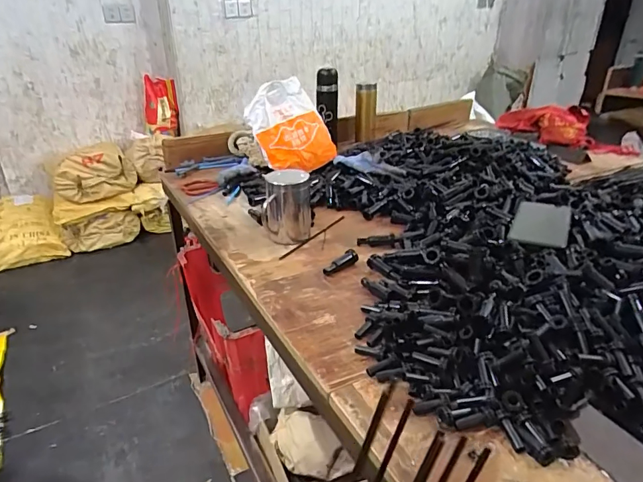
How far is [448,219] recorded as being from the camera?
753mm

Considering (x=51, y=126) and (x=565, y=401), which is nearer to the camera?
(x=565, y=401)

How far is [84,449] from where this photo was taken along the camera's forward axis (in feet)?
3.938

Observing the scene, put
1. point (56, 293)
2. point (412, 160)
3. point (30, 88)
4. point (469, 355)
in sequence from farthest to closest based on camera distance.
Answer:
point (30, 88) → point (56, 293) → point (412, 160) → point (469, 355)

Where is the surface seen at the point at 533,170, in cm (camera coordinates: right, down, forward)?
(45.4, -15.2, 97.2)

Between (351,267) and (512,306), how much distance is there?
0.249 metres

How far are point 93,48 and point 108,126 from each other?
1.337ft

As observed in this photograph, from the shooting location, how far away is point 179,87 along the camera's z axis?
94.33 inches

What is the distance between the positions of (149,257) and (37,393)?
0.853m

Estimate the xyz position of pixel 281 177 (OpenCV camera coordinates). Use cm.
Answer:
(-7.3, -11.4, 77.7)

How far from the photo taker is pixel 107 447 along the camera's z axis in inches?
47.90

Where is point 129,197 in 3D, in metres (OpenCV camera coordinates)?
(-0.971, -0.219, 2.109)

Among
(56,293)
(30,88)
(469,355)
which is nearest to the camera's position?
(469,355)

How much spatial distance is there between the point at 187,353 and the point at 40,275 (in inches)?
40.43

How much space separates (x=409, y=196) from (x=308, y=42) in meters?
2.209

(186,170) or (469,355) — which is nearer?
(469,355)

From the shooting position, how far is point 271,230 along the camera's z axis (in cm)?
76.5

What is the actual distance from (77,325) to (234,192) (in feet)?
3.682

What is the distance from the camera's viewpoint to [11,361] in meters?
1.515

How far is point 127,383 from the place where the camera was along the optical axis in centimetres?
139.6

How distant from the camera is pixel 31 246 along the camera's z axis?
6.547ft

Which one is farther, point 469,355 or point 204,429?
point 204,429

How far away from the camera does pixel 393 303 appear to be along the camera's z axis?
0.589 metres
